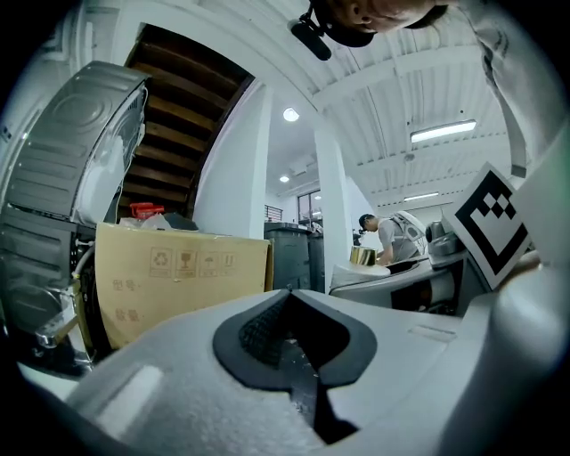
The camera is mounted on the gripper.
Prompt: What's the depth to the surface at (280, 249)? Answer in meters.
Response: about 0.963 meters

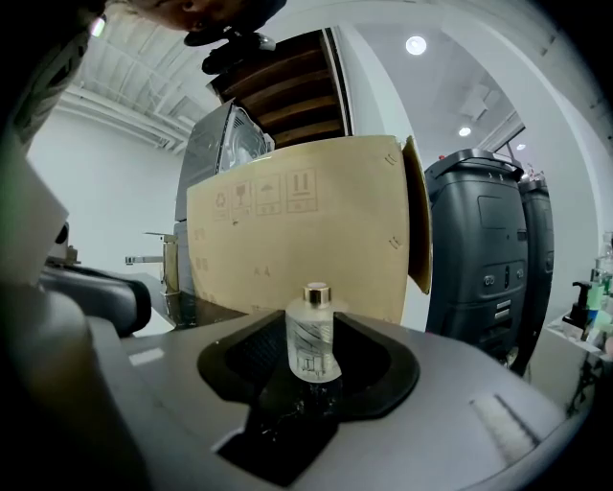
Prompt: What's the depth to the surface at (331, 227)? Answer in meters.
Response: about 0.209 meters

